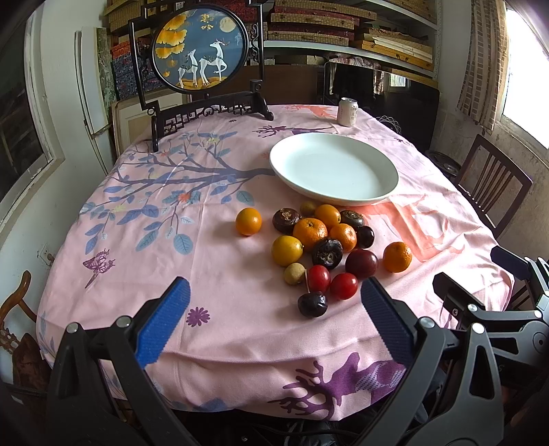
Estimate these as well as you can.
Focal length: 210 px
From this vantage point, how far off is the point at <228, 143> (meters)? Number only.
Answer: 0.489
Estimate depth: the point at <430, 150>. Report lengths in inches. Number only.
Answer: 48.3
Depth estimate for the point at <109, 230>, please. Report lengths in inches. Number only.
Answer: 11.3
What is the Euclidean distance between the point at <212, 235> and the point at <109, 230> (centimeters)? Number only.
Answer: 20.3
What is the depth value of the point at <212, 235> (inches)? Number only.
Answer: 11.3
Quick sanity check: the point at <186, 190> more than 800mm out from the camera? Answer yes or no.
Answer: No.
